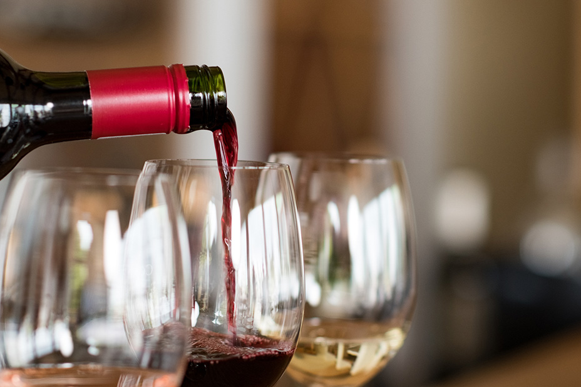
Please verify whether the lens is less than 0.3 meters from point (x=193, y=106). Reply YES or NO. Answer: NO
What's the range from the camera to the wine glass rim seen at (x=216, y=165), in meters? Answer: roughly 0.521 meters
Please tell me whether the bottle mouth or point (x=404, y=232) is farther from the camera. Answer: point (x=404, y=232)
how far away is the pouring red wine stream from the camera in this shot
Answer in meters. Answer: roughly 0.522 meters
Distance of the red foil capsule on bottle neck from the lens, in meters? Answer: roughly 0.506 meters
Measure the wine glass rim seen at (x=216, y=165) to the red foil capsule on bottle neck seen at (x=139, y=100), straight line. Answer in meters. Answer: roughly 0.045 meters
Find the distance between point (x=47, y=100) and the camera. Answer in meters. Answer: roughly 0.530 meters
